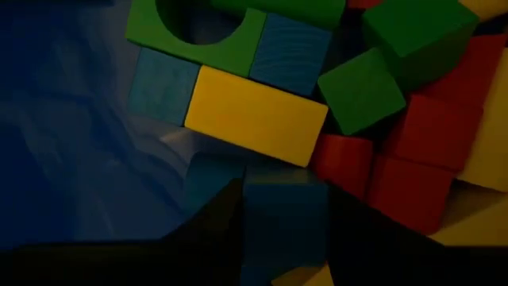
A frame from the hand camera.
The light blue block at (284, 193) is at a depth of 8.5 cm.
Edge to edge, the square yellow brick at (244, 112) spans 2.8 cm.
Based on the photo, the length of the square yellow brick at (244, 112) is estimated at 5.7 cm.
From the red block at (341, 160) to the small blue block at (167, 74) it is 8.5 cm.
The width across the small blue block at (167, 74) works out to 2.7 cm.
